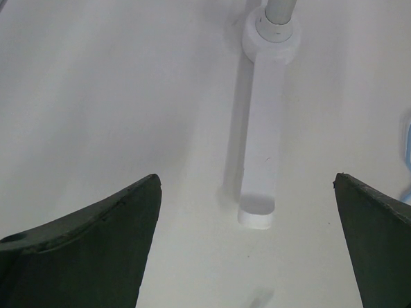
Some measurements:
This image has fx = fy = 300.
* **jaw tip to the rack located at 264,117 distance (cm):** 12.5
